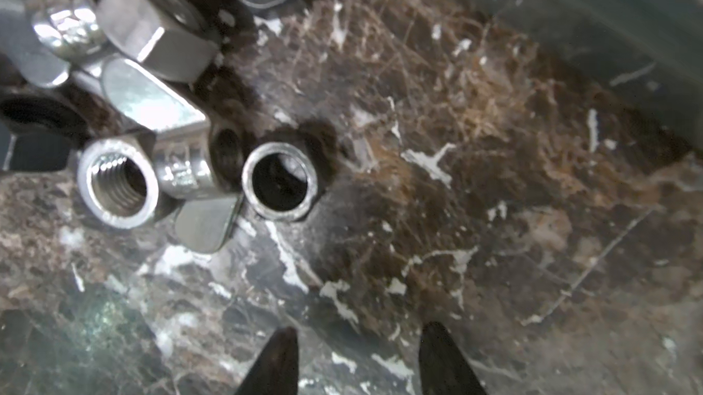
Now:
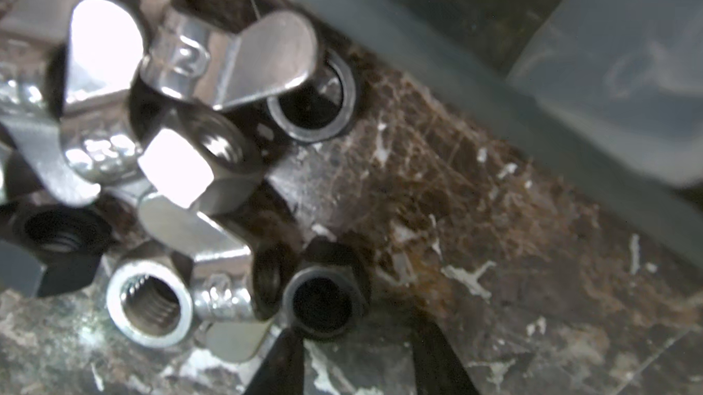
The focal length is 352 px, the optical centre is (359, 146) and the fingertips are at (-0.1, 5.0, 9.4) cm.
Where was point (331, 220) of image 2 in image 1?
[293, 107]
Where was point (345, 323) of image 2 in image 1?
[303, 201]
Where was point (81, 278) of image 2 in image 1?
[53, 158]
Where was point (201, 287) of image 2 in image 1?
[163, 161]
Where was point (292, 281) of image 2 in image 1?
[251, 157]
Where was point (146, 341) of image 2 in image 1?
[115, 222]
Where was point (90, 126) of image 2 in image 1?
out of view
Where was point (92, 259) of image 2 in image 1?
[62, 138]
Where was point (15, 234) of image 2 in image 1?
out of view
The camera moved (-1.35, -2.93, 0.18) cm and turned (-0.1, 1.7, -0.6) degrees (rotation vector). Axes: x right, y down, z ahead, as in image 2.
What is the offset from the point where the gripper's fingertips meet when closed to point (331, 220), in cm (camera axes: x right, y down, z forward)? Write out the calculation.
Same point in image 1: (293, 107)
Lens distortion: small
With the camera's turn undone = (293, 107) rotated by (0.1, -1.7, 0.6) degrees = (283, 105)
Shift in y = 105 - 220 = -115 px
Pixels from centre = 105 - 146 = -41 px
Depth = (focal length × move down - pixels from centre × move ahead) / shift = (352 × (-2.93) - (-41) × 0.18) / (-115) = (-1031.36 - (-7.38)) / (-115) = -1023.98 / (-115) = 8.9 cm
Right of the camera = (x - centre x) × depth / focal length = (331 - 359) × 8.9 / 352 = -0.7 cm
Down from the camera = (y - centre y) × depth / focal length = (220 - 146) × 8.9 / 352 = 1.9 cm
Offset = (right, down, depth) - fingertips = (-0.7, 1.9, 8.9) - (-0.1, 5.0, 9.4) = (-0.6, -3.1, -0.5) cm
If I closed now, would that point be between the fingertips? no
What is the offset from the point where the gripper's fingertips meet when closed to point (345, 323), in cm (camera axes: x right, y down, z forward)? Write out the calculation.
Same point in image 1: (303, 201)
Lens distortion: small
With the camera's turn undone = (303, 201) rotated by (0.1, -1.7, 0.6) degrees = (292, 200)
Shift in y = 200 - 323 = -123 px
Pixels from centre = 200 - 146 = 54 px
Depth = (focal length × move down - pixels from centre × move ahead) / shift = (352 × (-2.93) - 54 × 0.18) / (-123) = (-1031.36 - 9.72) / (-123) = -1041.08 / (-123) = 8.5 cm
Right of the camera ≈ -0.3 cm
Down from the camera ≈ 4.0 cm
Offset = (right, down, depth) - fingertips = (-0.3, 4.0, 8.5) - (-0.1, 5.0, 9.4) = (-0.2, -1.0, -0.9) cm
If I closed now, would that point be between the fingertips? maybe
